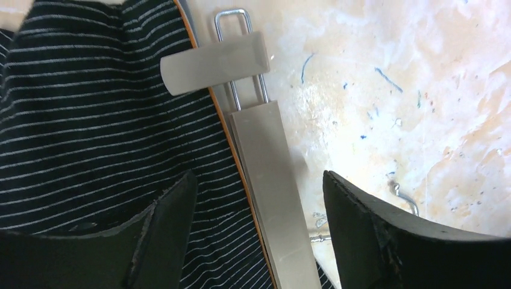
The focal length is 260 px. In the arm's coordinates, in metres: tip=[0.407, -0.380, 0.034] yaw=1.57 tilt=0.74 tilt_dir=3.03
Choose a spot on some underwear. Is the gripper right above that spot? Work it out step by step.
Underwear: pixel (90, 120)
Spot straight below the gripper: (258, 175)
Offset right in the picture ≈ -0.087 m
Offset up in the picture ≈ 0.034 m
Picture right, in the arm's axes = (cos(yaw), sin(yaw)) = (cos(1.57), sin(1.57)) = (0.001, 1.000)
Picture up, in the arm's axes = (-sin(yaw), cos(yaw)) = (-1.000, 0.001)
Move = offset right * picture right + offset up * picture up = -0.087 * (0.001, 1.000) + 0.034 * (-1.000, 0.001) = (-0.034, -0.087) m
New position = tip + move = (0.407, -0.380) + (-0.034, -0.087) = (0.373, -0.467) m
Distance to move = sqrt((-0.034)^2 + (-0.087)^2) = 0.093 m
Lined up (within 0.02 m)? 0.093 >= 0.02, so no
